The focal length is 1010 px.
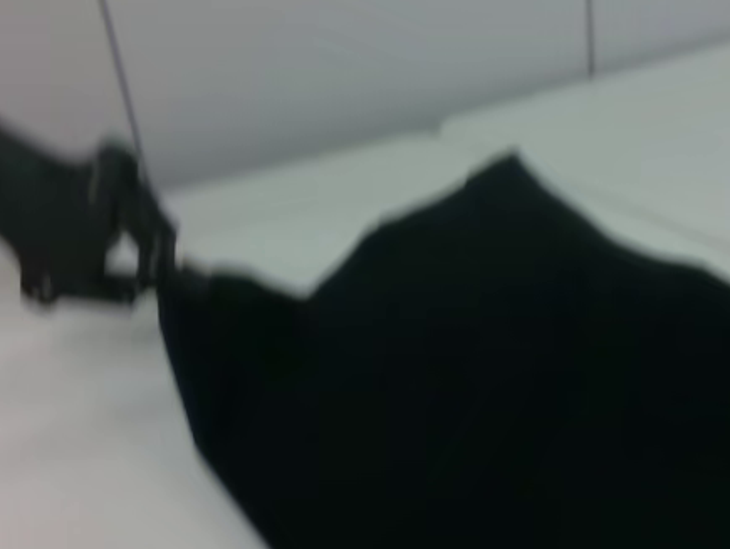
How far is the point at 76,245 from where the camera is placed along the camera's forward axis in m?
0.47

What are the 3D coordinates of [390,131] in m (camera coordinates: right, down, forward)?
(0.021, -0.120, 0.853)

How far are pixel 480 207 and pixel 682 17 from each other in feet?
1.43

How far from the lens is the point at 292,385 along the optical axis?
451 millimetres

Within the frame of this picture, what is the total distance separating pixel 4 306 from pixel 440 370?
27.4cm

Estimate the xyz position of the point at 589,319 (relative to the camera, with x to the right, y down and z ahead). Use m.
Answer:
(0.106, 0.021, 0.474)

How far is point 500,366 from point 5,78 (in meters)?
0.46

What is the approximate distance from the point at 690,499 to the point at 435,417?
4.31 inches

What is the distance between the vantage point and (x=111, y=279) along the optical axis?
48.7 centimetres

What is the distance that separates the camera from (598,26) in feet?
2.94

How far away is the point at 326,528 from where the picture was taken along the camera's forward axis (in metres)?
0.36

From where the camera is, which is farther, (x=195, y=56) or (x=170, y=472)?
(x=195, y=56)

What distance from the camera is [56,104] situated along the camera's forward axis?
2.456ft

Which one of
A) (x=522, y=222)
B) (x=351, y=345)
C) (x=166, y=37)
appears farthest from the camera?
(x=166, y=37)

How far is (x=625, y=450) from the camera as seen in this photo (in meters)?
0.38

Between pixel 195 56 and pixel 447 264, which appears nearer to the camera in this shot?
pixel 447 264

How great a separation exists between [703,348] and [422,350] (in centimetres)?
12.5

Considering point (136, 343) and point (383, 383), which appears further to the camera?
point (136, 343)

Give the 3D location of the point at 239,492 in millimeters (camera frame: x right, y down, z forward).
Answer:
(-47, 81, 387)

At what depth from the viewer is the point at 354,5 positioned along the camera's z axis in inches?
31.56

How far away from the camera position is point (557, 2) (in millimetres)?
871

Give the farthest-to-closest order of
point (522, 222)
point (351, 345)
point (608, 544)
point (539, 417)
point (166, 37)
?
1. point (166, 37)
2. point (522, 222)
3. point (351, 345)
4. point (539, 417)
5. point (608, 544)

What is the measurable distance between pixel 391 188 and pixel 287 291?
0.554 feet
